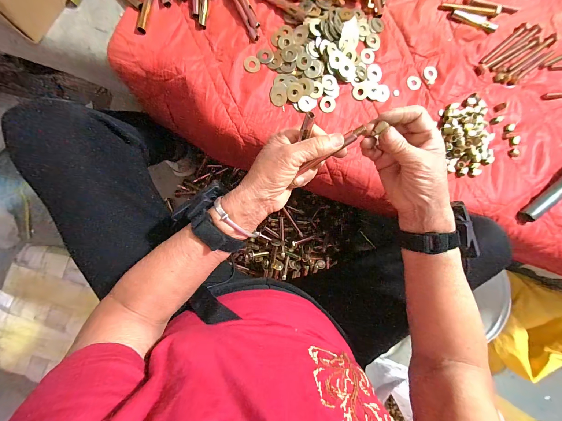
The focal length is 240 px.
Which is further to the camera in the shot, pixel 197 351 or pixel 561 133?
pixel 561 133

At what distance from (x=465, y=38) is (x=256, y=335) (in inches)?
23.34

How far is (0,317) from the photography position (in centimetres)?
50.5

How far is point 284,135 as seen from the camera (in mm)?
268

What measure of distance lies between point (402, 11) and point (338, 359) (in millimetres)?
545

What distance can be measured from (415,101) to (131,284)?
0.493m

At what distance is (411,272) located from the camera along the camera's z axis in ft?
1.019

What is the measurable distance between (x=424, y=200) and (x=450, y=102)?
0.868 feet

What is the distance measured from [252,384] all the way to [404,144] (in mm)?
272

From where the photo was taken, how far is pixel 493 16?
41.7 cm

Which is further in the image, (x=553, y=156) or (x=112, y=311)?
(x=553, y=156)

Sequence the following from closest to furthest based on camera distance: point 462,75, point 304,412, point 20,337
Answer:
point 304,412
point 462,75
point 20,337

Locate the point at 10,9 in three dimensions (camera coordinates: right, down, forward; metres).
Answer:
(-0.335, -0.250, 0.297)

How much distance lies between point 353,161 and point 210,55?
27.2 cm

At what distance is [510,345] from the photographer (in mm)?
751

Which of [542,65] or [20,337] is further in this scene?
[20,337]

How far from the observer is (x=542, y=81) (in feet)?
1.466

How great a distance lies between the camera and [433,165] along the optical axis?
0.828ft

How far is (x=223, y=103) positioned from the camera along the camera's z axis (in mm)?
357

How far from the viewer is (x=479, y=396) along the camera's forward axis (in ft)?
0.807

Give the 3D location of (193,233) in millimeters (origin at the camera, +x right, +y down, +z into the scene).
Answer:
(-97, 25, 264)

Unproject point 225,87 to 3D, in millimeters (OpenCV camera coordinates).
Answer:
(-83, -185, 358)

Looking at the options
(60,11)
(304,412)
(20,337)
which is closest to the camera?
(304,412)
